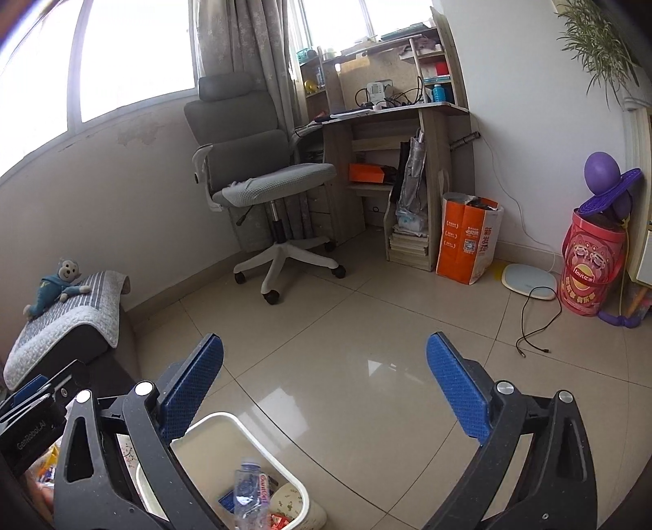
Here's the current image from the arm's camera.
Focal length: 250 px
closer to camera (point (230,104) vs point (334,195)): point (230,104)
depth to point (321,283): 1122 mm
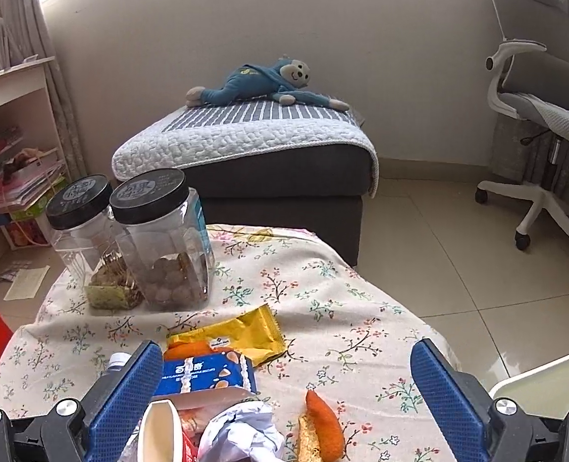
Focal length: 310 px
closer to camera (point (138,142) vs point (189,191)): point (189,191)
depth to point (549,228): 911 mm
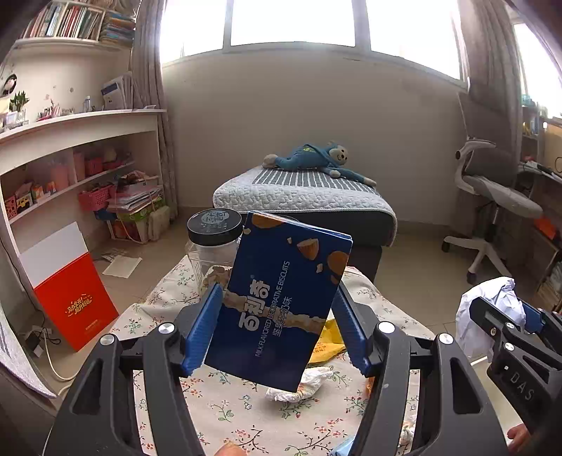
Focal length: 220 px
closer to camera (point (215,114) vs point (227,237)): point (227,237)
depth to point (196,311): 84 mm
